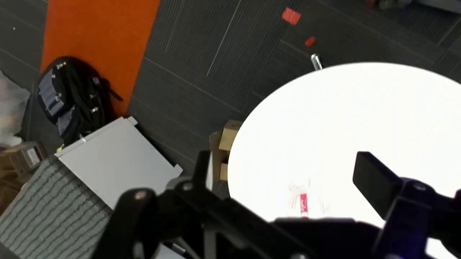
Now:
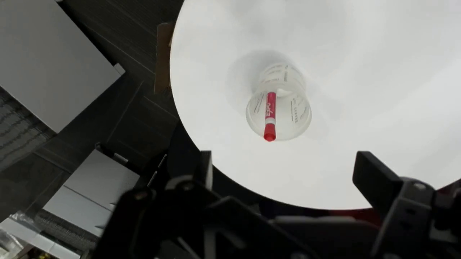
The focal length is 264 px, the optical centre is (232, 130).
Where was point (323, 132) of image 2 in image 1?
[351, 216]
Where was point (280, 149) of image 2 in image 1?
hidden
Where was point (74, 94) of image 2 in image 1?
hidden
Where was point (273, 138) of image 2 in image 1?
hidden
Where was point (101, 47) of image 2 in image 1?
[164, 153]
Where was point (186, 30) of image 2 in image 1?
[238, 155]
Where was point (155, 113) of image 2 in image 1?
hidden
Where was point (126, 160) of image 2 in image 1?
[184, 249]
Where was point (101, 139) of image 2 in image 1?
hidden
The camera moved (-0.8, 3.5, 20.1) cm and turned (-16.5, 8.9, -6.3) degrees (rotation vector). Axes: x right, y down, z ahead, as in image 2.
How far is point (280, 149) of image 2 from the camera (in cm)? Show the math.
Match in image 1: hidden, so can't triangulate
Estimated depth ≈ 56.0 cm
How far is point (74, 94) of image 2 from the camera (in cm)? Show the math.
Match in image 1: hidden, so can't triangulate
Estimated depth ≈ 99.2 cm
